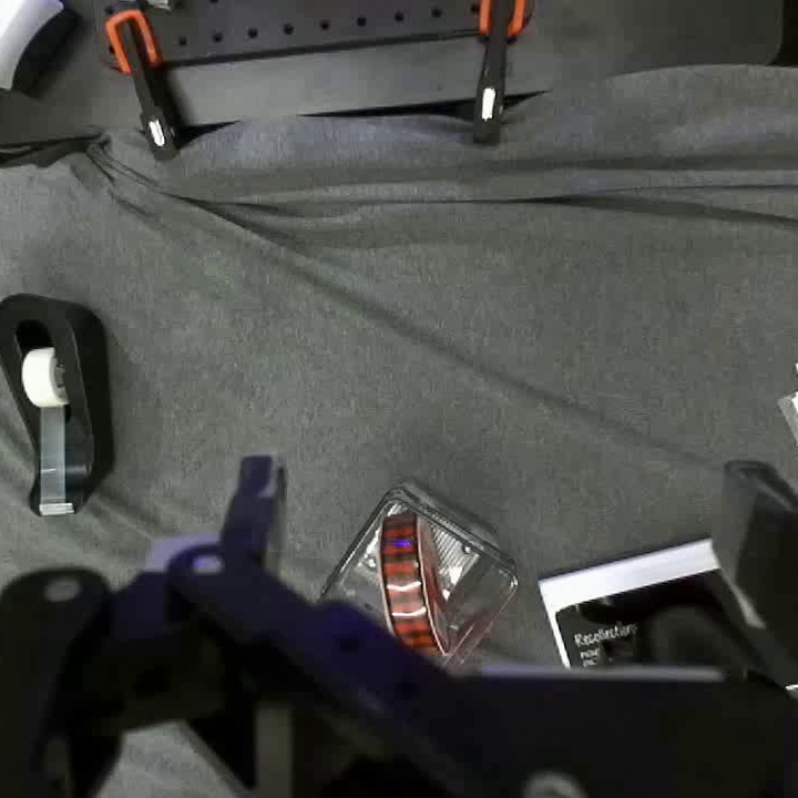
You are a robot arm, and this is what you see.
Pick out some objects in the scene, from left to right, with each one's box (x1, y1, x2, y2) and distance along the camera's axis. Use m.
orange and black clamp: [105, 9, 178, 160], 0.562 m
clear plastic container: [321, 483, 518, 667], 0.525 m
ribbon spool: [379, 513, 448, 657], 0.512 m
orange and black clamp: [473, 0, 526, 144], 0.539 m

